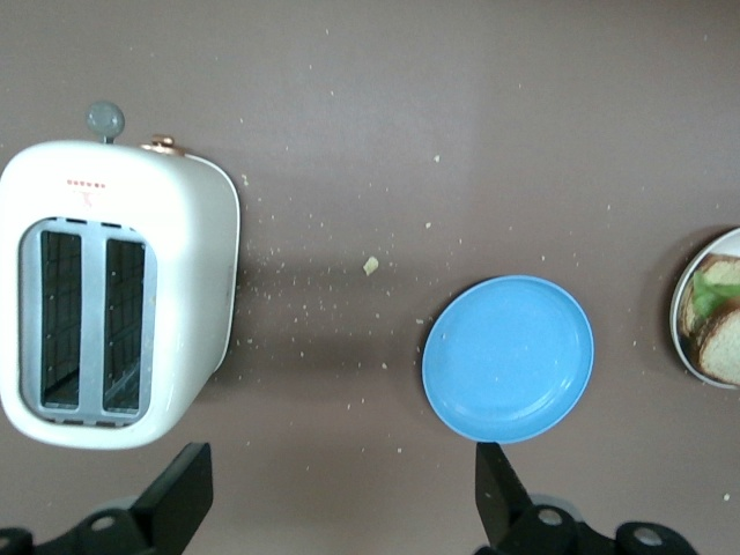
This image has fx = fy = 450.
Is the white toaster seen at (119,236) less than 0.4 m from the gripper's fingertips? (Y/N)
Y
